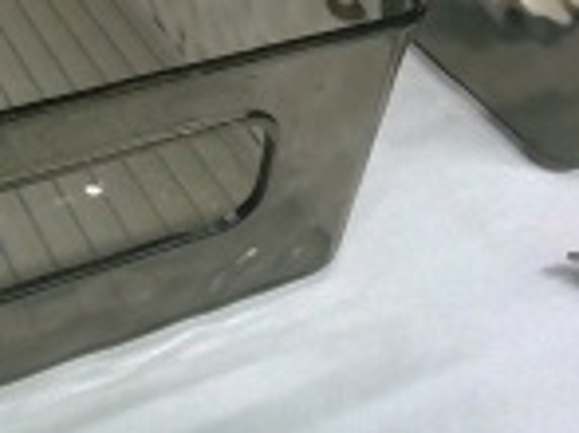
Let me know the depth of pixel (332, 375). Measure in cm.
20.2cm from the camera.
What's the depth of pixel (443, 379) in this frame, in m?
It's 0.207m away.
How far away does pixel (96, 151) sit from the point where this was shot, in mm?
It's 148mm away.
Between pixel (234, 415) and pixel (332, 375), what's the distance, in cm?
Straight line: 2.6cm.
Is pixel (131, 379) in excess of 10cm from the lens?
Yes
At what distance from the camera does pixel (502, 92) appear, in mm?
I'd estimate 273mm.
